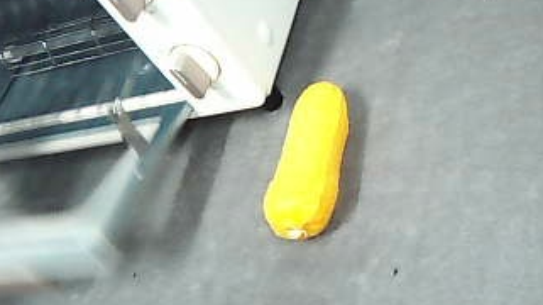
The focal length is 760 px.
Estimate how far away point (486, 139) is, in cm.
49.2
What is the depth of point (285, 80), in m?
0.613
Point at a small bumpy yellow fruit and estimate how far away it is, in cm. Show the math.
Location: (303, 190)
Edge pixels: (282, 152), (339, 171)
Size in pixels = sqrt((339 - 282)^2 + (171 - 152)^2) = 60 px
Physical size: about 4.1 cm
Depth = focal length * physical size / size in pixels = 760 * 4.1 / 60 = 51.9 cm
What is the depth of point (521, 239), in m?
0.442
